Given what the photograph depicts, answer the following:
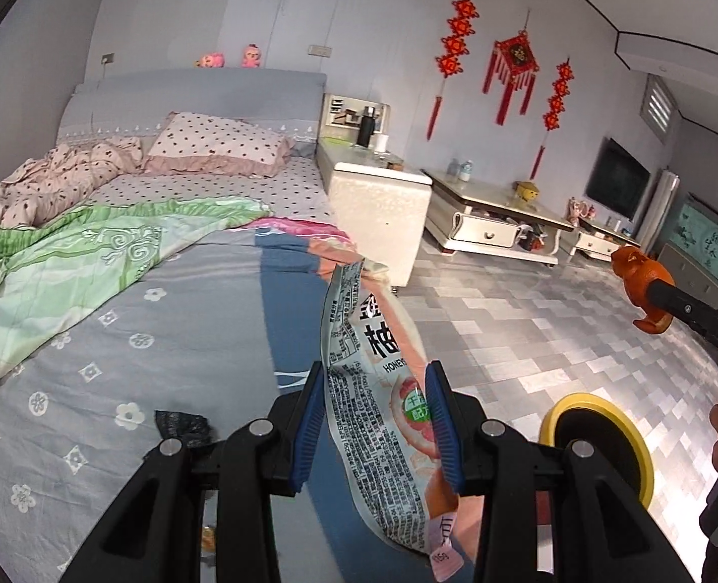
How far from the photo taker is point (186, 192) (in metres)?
1.130

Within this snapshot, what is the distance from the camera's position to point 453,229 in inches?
80.23

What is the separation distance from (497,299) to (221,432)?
175.9 cm

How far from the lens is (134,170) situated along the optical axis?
120.8 centimetres

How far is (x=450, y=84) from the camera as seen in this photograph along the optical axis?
2.004m

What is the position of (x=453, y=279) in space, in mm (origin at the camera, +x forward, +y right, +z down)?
(1858, 580, -72)

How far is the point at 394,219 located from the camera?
1.343m

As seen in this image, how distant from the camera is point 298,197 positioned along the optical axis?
3.851 ft

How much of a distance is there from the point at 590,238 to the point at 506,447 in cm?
400.3

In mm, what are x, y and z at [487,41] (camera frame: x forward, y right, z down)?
(1777, 1028, -2090)

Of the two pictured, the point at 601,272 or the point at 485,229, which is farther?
the point at 601,272

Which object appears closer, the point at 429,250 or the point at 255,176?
the point at 255,176

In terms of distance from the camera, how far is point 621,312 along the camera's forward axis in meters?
2.085

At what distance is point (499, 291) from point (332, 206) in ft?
4.059

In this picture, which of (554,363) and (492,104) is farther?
(492,104)

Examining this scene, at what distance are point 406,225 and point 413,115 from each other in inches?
53.21

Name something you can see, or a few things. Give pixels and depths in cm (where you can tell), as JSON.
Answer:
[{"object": "printed snack wrapper", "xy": [377, 407], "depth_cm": 10.6}, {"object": "yellow-rimmed bin", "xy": [599, 447]}, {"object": "bed", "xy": [125, 316], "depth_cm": 45.0}, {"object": "crumpled black plastic bag", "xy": [183, 425], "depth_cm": 31.0}]

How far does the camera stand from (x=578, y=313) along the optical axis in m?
1.855
